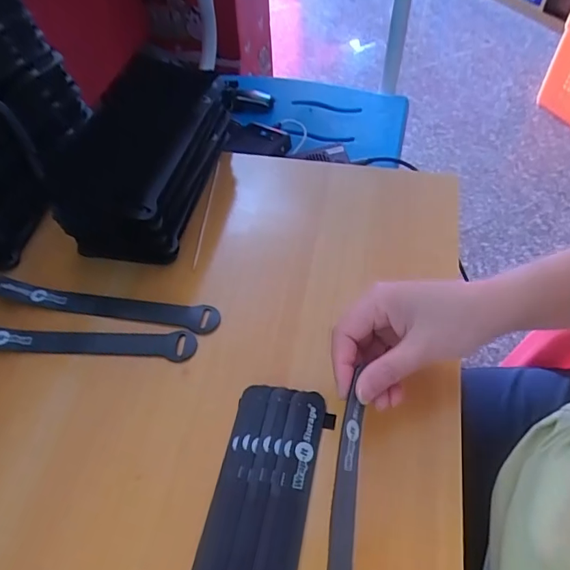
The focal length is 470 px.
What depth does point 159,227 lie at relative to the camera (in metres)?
0.41

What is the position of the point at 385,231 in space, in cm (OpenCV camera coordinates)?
(11.6, -6.2, 54.5)

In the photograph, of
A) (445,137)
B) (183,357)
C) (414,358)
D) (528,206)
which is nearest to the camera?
(414,358)

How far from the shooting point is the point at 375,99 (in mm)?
810

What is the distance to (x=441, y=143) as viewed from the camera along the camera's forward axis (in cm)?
154.4

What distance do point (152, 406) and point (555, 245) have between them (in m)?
1.13

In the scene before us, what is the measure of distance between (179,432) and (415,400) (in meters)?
0.19

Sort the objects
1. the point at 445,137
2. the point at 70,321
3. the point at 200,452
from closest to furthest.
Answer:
1. the point at 200,452
2. the point at 70,321
3. the point at 445,137

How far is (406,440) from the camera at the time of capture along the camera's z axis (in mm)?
399

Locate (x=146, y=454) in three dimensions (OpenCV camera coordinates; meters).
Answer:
(-0.099, 0.121, 0.336)

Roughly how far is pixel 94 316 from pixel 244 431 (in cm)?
17.8

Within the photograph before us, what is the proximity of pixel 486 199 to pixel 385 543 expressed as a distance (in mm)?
1096

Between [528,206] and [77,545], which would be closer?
[77,545]

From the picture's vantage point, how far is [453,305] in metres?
0.30

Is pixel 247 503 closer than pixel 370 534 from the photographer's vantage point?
Yes

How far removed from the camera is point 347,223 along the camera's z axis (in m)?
0.54

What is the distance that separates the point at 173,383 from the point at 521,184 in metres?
1.31

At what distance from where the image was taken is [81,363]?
38.5 cm

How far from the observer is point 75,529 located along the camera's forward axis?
1.027 feet

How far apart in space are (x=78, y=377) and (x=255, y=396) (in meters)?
0.14

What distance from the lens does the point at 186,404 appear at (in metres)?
0.36

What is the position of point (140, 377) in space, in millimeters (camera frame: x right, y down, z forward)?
(-114, 73, 372)

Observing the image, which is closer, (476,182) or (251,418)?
(251,418)
